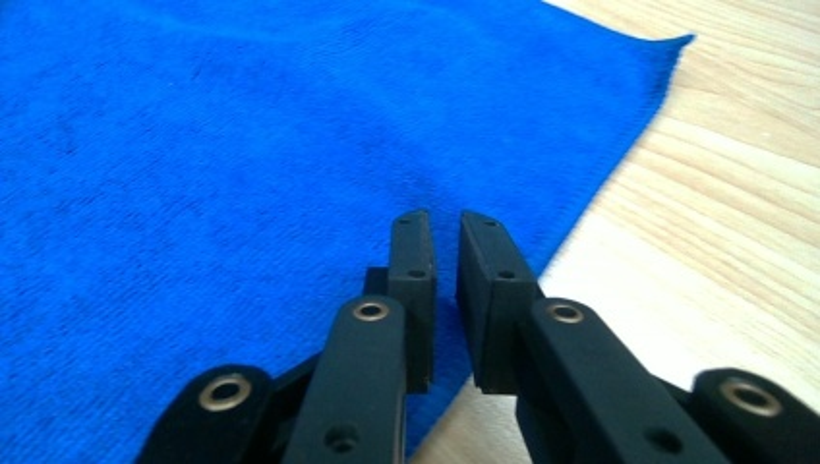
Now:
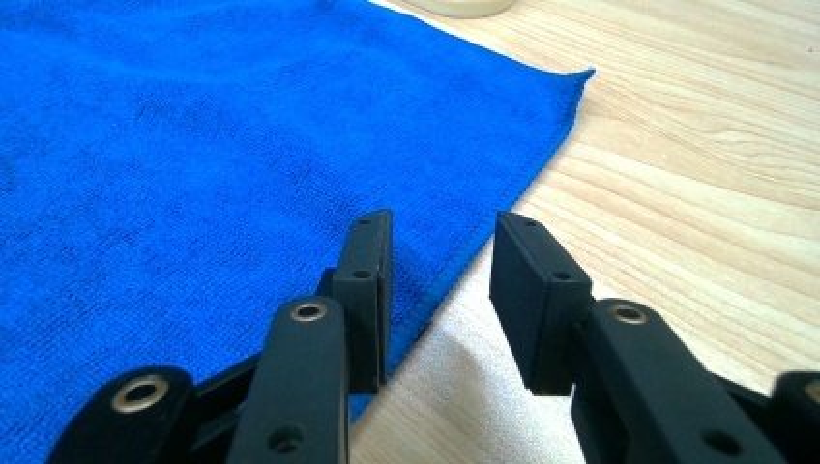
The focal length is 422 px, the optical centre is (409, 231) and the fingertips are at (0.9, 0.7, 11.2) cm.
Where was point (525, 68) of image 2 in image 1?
[608, 32]
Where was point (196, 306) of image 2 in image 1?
[269, 282]
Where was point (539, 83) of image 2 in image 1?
[624, 49]
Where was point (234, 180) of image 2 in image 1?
[300, 148]
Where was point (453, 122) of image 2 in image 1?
[532, 91]
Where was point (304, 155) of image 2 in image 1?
[375, 123]
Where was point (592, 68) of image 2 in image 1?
[690, 33]
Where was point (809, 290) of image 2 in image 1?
out of view
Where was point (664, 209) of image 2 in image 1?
[768, 195]
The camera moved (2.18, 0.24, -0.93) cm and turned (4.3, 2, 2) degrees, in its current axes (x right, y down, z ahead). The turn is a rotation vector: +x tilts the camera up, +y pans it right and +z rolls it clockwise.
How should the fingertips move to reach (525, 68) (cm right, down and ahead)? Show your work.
Same point in image 1: (608, 32)
Lens distortion: small
Without the rotation = (608, 32) rotated by (-4.3, -2, -2) degrees = (578, 66)
Disparity in x = 578 - 525 = 53 px
Pixels from centre = 578 - 409 = 169 px
Depth = (focal length * move right - pixels from centre * move ahead) / disparity = (422 * 2.18 - 169 * (-0.93)) / 53 = (919.96 - (-157.17)) / 53 = 1077.13 / 53 = 20.3 cm
Right of the camera = (x - centre x) * depth / focal length = (525 - 409) * 20.3 / 422 = 5.6 cm
Down from the camera = (y - centre y) * depth / focal length = (68 - 231) * 20.3 / 422 = -7.8 cm
Offset = (right, down, depth) - fingertips = (5.6, -7.8, 20.3) - (0.9, 0.7, 11.2) = (4.7, -8.5, 9.1) cm
Between the fingers? no
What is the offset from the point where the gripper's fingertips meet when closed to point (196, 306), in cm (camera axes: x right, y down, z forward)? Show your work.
Same point in image 1: (269, 282)
Lens distortion: small
Without the rotation = (269, 282) rotated by (-4.3, -2, -2) degrees = (253, 321)
Disparity in x = 253 - 196 = 57 px
Pixels from centre = 253 - 409 = -156 px
Depth = (focal length * move right - pixels from centre * move ahead) / disparity = (422 * 2.18 - (-156) * (-0.93)) / 57 = (919.96 - 145.08) / 57 = 774.88 / 57 = 13.6 cm
Right of the camera = (x - centre x) * depth / focal length = (196 - 409) * 13.6 / 422 = -6.9 cm
Down from the camera = (y - centre y) * depth / focal length = (306 - 231) * 13.6 / 422 = 2.4 cm
Offset = (right, down, depth) - fingertips = (-6.9, 2.4, 13.6) - (0.9, 0.7, 11.2) = (-7.8, 1.7, 2.4) cm
Between the fingers? no
